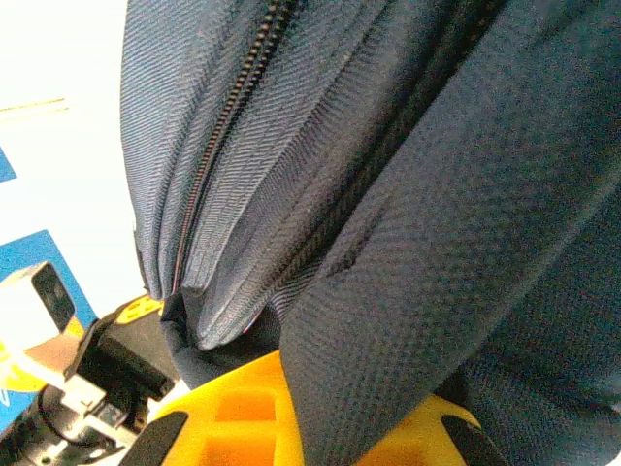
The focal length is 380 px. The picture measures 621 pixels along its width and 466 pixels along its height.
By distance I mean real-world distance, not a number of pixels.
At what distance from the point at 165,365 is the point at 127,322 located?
0.131 feet

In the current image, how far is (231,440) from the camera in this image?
58 mm

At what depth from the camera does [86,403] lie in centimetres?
23.3

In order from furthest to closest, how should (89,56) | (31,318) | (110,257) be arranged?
(110,257) > (89,56) > (31,318)

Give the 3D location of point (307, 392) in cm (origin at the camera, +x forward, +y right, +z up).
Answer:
(6.0, 0.0, -2.5)

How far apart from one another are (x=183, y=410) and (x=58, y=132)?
2.994ft

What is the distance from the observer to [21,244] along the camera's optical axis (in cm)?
70.4

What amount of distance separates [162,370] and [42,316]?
0.083m

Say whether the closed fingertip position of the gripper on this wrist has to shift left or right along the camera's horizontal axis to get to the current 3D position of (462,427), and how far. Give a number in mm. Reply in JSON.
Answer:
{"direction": "right", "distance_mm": 23}

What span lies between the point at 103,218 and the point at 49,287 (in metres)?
0.598

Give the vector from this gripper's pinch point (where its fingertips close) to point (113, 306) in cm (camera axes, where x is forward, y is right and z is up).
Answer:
(66.1, -39.1, -11.2)

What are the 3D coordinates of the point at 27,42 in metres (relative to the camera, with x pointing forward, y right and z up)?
(0.614, -0.456, 0.310)

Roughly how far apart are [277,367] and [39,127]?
914 mm

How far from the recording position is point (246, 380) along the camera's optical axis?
7.4 centimetres

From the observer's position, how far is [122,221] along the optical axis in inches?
31.73

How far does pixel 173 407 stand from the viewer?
2.55 inches

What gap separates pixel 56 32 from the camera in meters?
0.619

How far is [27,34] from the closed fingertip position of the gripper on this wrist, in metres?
0.760

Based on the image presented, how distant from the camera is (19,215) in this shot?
2.342ft

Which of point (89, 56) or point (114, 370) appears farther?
point (89, 56)

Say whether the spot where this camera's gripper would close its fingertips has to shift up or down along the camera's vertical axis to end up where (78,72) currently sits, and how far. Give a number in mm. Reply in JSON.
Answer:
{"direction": "up", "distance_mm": 301}

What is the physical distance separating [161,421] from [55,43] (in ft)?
2.600

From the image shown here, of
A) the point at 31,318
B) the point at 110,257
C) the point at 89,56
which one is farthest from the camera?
the point at 110,257

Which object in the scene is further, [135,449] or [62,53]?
[62,53]

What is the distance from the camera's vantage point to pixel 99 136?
2.251ft

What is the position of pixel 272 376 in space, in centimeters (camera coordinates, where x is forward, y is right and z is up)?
(7.6, -0.7, -2.9)
